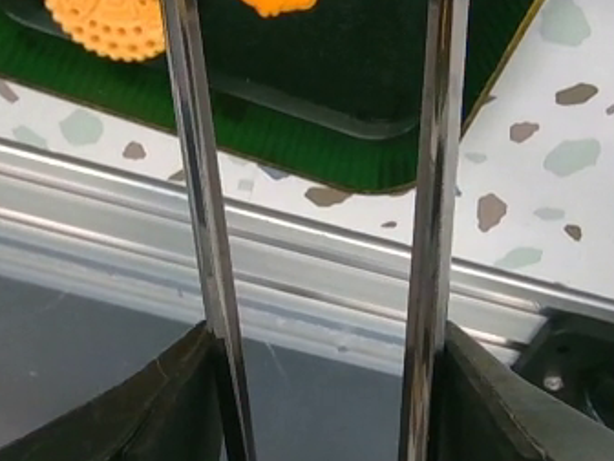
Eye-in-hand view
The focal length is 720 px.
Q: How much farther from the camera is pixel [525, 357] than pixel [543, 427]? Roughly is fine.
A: 25 cm
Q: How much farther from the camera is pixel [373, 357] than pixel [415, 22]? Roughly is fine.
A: 13 cm
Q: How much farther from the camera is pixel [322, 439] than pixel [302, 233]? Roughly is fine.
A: 12 cm
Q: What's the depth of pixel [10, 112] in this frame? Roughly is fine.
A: 29 cm
